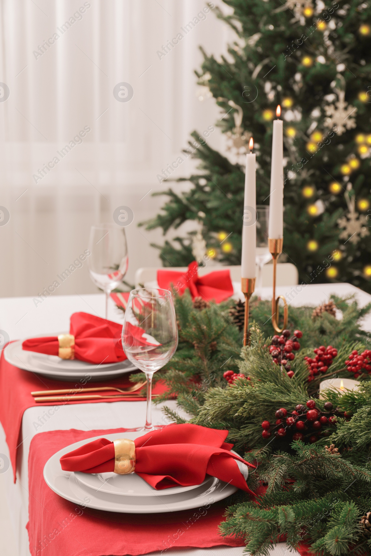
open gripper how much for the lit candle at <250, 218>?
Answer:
0.02 m
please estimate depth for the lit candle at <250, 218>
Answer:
1.37 m
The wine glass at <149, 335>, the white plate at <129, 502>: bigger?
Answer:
the white plate
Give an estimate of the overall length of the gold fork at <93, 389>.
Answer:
0.20 m
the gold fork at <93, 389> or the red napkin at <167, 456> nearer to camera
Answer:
the red napkin
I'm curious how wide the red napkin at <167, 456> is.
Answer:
0.08 m
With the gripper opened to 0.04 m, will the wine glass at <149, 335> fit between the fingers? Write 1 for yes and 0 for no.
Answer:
0
